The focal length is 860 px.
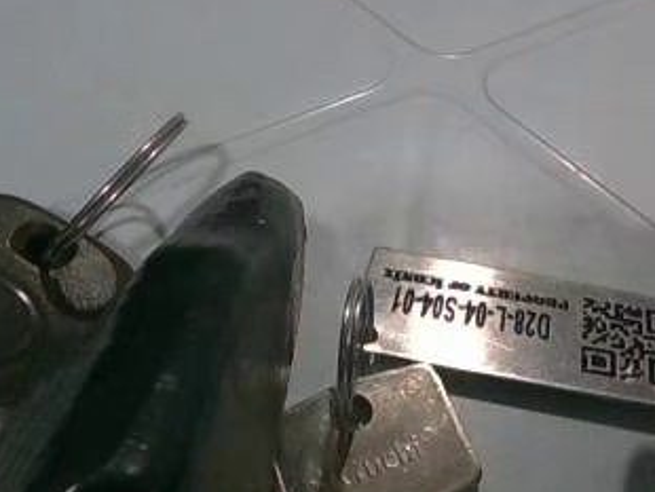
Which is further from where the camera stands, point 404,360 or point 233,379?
point 404,360

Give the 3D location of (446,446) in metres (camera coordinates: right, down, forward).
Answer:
(0.015, 0.025, 0.108)

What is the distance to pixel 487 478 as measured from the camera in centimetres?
10.8

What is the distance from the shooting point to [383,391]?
0.372 feet

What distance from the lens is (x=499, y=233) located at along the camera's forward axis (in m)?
0.131

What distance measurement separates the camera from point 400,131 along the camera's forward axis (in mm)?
145

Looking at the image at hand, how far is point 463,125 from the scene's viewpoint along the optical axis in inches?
5.75

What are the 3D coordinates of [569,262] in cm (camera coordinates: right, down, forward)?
(3.6, 0.3, 12.8)

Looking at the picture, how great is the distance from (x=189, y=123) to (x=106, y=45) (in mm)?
27

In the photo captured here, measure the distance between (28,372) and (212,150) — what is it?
0.158 feet

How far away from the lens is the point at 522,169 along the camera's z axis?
0.140 m

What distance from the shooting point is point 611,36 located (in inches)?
6.38

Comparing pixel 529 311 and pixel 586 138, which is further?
pixel 586 138

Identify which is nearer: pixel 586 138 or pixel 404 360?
pixel 404 360

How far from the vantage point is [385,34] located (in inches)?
6.38

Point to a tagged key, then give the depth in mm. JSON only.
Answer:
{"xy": [389, 459], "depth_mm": 108}

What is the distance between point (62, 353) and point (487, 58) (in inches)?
3.62
